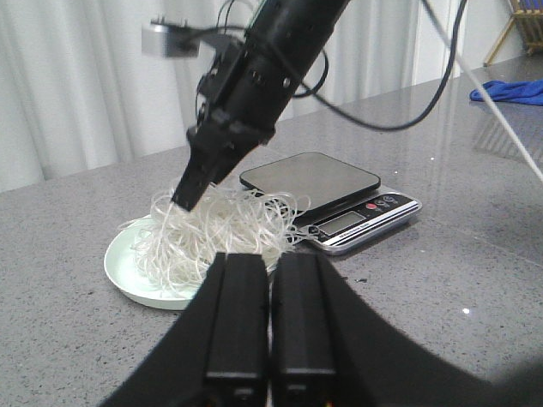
Based on this photo, what's the distance between the spot at (24, 188) and the spot at (154, 258), in centimeters?

Around 39 cm, point to point.

Find the depth of the spot at (71, 120). Answer in centimeters.

Its depth is about 69 cm.

What depth would a depth sensor at the camera report for the spot at (214, 43), in centimeters?

It's about 34 cm away.

Camera distance of the spot at (117, 261), in centimeters?

Somewhere near 43 cm.

camera to the spot at (443, 178) distance pls
Answer in centimeters.

It's 59 cm away.

What depth does the camera see the spot at (154, 258) at, in centimeters?

It's about 39 cm away.

Looking at this photo, what's the depth of the spot at (123, 237), in centimeters?

46 cm or so.

